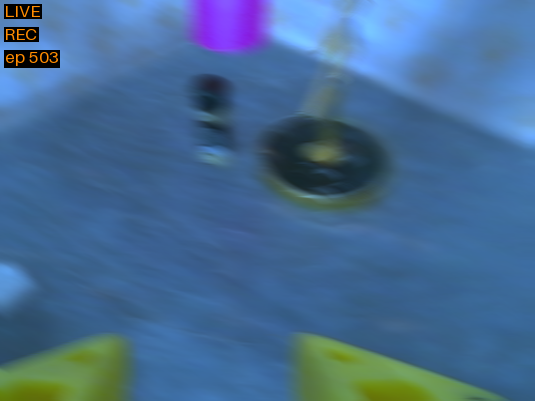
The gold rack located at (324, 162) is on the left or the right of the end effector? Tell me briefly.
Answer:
right
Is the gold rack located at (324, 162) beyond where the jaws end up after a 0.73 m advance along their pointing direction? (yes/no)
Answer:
no
